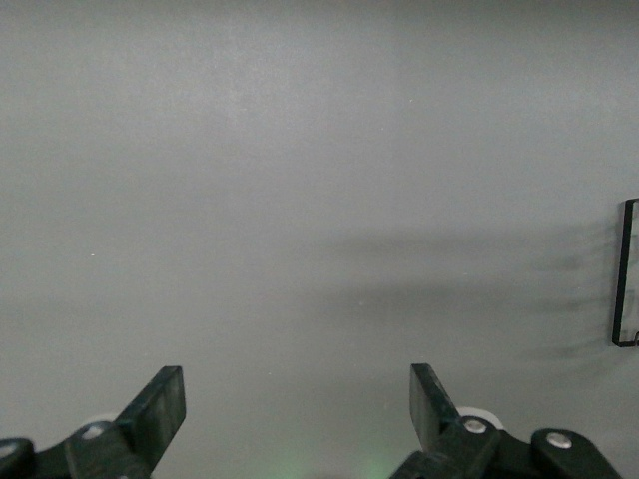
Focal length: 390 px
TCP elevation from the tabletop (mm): 394
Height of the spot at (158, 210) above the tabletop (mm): 0
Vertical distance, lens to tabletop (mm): 538
